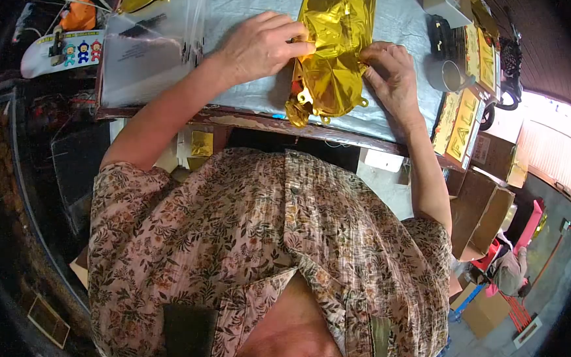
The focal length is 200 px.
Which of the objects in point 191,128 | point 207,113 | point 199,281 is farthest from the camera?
point 191,128

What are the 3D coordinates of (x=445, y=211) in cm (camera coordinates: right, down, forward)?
(29.0, 6.2, 27.8)

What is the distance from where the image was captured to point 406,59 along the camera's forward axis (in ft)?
0.786

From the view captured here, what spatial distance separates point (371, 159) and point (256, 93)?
813mm

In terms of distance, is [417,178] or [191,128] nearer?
[417,178]

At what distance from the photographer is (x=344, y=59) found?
0.282m

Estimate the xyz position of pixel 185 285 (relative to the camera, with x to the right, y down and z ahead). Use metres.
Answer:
(-0.092, 0.100, 0.150)

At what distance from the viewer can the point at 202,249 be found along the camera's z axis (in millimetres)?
183

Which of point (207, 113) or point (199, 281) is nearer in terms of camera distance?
point (199, 281)

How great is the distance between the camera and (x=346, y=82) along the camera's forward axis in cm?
27.9

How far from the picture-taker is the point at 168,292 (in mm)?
139

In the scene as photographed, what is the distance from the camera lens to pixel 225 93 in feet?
0.955

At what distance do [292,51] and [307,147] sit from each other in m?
0.313

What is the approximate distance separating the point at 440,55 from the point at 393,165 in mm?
778

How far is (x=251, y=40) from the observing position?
21.1cm

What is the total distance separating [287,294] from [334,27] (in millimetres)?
379

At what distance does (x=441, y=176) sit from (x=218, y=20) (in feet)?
1.545

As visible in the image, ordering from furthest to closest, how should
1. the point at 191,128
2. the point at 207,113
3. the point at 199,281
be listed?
the point at 191,128
the point at 207,113
the point at 199,281

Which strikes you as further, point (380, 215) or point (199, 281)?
point (380, 215)

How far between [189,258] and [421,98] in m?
0.457

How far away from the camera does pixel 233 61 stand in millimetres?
228

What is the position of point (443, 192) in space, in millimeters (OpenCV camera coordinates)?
(280, 28, 278)

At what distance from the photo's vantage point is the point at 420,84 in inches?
11.91
